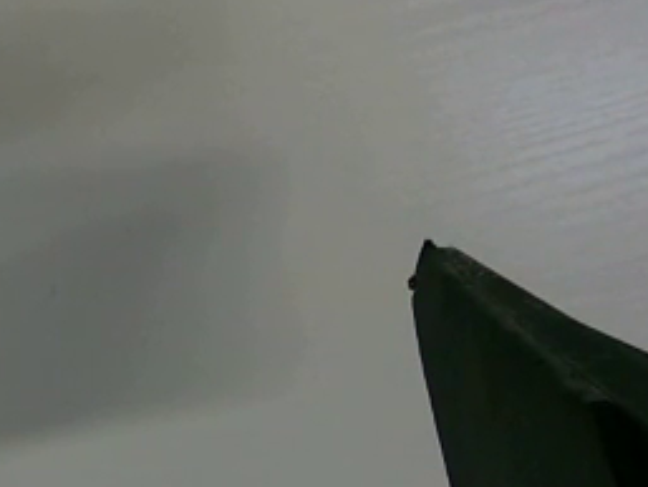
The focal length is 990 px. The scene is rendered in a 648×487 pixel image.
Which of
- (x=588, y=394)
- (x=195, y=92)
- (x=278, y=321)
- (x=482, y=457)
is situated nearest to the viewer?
(x=588, y=394)

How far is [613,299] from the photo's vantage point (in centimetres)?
23.6

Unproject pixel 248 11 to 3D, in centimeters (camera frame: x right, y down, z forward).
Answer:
(-1.5, -4.6, 19.2)

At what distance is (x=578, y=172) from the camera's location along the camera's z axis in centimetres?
22.0

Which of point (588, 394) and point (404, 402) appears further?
point (404, 402)

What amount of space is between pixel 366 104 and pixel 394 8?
0.020 m

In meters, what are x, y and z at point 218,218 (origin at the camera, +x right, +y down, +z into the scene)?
(-0.023, -0.005, 0.209)

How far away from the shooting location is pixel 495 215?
8.71 inches

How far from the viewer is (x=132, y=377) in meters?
0.222

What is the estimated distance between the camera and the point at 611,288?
235 millimetres

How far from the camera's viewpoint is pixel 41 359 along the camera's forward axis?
0.709 feet

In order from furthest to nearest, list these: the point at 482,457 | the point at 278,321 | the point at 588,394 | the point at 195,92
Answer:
the point at 278,321
the point at 195,92
the point at 482,457
the point at 588,394

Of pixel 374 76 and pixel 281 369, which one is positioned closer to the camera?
pixel 374 76

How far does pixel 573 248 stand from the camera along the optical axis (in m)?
0.228

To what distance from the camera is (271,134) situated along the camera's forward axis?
0.668 ft

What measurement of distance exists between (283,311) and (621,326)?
79mm

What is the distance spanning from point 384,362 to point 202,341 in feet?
0.138

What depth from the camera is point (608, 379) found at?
0.317 ft

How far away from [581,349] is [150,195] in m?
0.118

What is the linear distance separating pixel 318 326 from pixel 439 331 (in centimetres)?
8.5

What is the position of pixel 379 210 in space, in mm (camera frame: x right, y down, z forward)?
(11, -7, 216)
